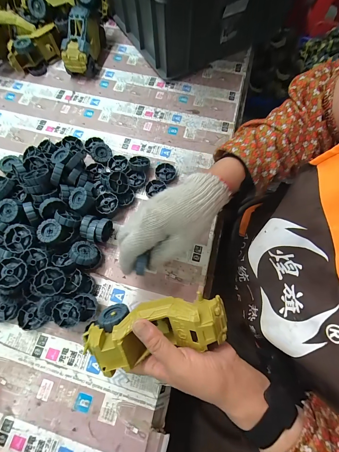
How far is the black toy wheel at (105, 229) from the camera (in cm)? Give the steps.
Edges: (103, 218), (103, 243)
True span ~ 4.2 cm
Span in the image = 243 - 218 = 25 px
Focal length ~ 220 px
Distance from the camera = focal length * true span / span in the image = 220 * 4.2 / 25 = 37.0 cm
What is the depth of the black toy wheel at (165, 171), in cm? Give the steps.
Edges: (155, 173), (176, 173)
True span ~ 4.1 cm
Span in the image = 176 - 155 = 21 px
Distance from the camera = focal length * true span / span in the image = 220 * 4.1 / 21 = 43.0 cm
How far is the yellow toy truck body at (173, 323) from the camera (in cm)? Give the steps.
Edges: (83, 352), (225, 312)
True span ~ 17.9 cm
Span in the image = sqrt((225 - 83)**2 + (352 - 312)**2) = 148 px
Distance from the camera = focal length * true span / span in the image = 220 * 17.9 / 148 = 26.6 cm
